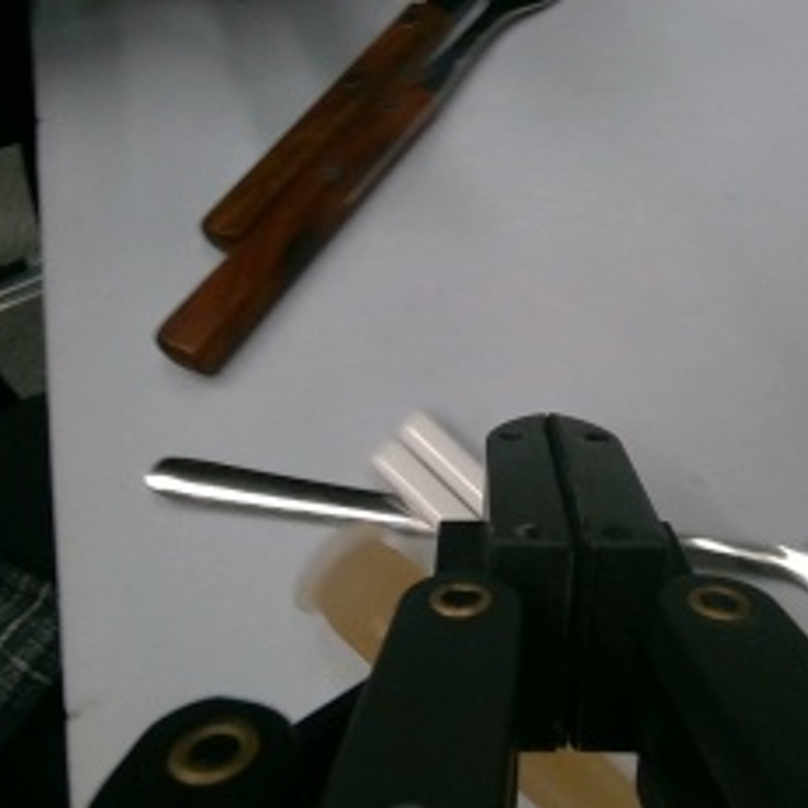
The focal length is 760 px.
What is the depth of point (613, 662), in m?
0.07
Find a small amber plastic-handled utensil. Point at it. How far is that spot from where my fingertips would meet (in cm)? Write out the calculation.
Where the fingertips would meet: pixel (528, 463), depth ~ 11.2 cm
Small amber plastic-handled utensil: pixel (215, 320), depth ~ 17.7 cm
Forward = object depth - fingertip depth = 17.7 - 11.2 = 6.5 cm
Right of the fingertips ~ -6.8 cm
Down from the fingertips ~ -3.0 cm
Total distance = sqrt(forward**2 + right**2 + down**2) = sqrt(6.5**2 + (-6.8)**2 + (-3.0)**2) = 9.9 cm
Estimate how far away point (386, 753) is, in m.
0.05
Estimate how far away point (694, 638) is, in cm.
6.2
